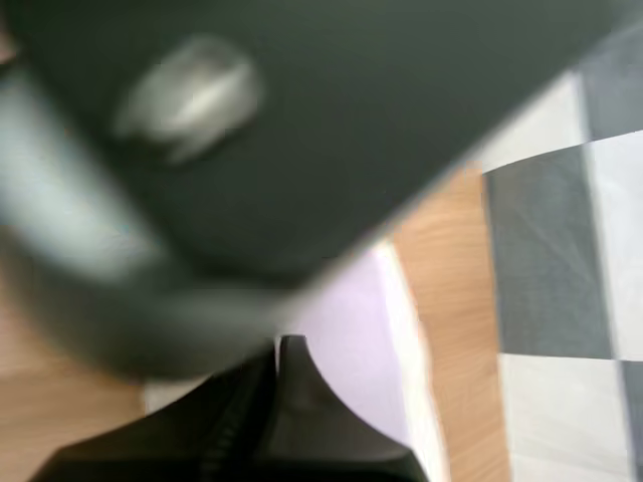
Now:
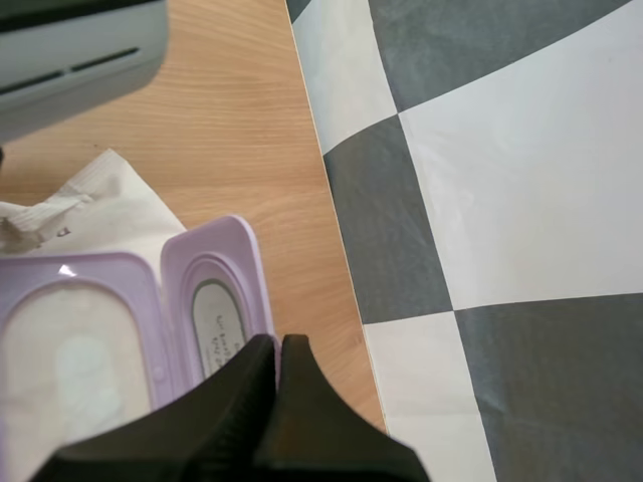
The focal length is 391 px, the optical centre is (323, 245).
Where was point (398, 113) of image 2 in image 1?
[586, 143]
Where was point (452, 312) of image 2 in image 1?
[614, 361]
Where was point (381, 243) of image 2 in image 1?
[537, 274]
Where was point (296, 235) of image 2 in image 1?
[453, 252]
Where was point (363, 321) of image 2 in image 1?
[501, 350]
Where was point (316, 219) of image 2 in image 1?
[471, 239]
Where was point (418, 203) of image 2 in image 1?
[592, 239]
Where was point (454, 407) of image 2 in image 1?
[602, 463]
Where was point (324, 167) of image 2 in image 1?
[484, 185]
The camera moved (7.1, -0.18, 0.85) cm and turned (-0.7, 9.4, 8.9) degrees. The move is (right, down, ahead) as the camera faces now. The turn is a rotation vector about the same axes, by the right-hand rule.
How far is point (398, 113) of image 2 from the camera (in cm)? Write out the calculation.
Match in image 1: (586, 143)
Lens distortion: small
Corrected for the turn = (586, 143) rotated by (0.7, -9.4, -8.9) degrees = (485, 115)
Shift in x = 485 - 398 = 87 px
Pixels from centre = 485 - 323 = 162 px
Depth = (focal length · move right - pixels from centre · move ahead) / shift = (391 · 7.1 - 162 · 0.85) / 87 = (2776.1 - 137.7) / 87 = 2638.4 / 87 = 30.3 cm
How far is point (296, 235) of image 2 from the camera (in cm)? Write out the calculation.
Match in image 1: (453, 252)
Lens distortion: small
Corrected for the turn = (453, 252) rotated by (0.7, -9.4, -8.9) degrees = (384, 232)
Shift in x = 384 - 296 = 88 px
Pixels from centre = 384 - 323 = 61 px
Depth = (focal length · move right - pixels from centre · move ahead) / shift = (391 · 7.1 - 61 · 0.85) / 88 = (2776.1 - 51.85) / 88 = 2724.25 / 88 = 31.0 cm
